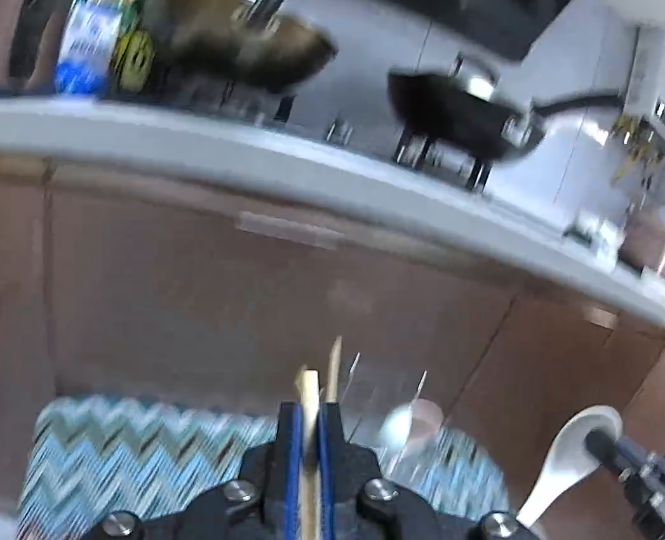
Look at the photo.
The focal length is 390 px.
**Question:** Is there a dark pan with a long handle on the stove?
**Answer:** Yes, there is.

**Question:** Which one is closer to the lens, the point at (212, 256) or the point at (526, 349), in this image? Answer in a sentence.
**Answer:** Depth-wise, of the point at (212, 256) and the point at (526, 349), the nearer is the point at (212, 256).

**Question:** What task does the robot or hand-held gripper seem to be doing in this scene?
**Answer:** Handling kitchen utensils

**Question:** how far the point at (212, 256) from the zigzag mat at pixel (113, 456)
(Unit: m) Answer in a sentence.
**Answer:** Going straight from the point at (212, 256) to the zigzag mat at pixel (113, 456) covers 0.251 m.

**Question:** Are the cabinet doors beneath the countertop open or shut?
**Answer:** The cabinet doors are shut.

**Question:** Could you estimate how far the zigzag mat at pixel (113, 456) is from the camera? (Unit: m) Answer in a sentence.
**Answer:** The estimated depth of the zigzag mat at pixel (113, 456) from the camera is 0.346 m.

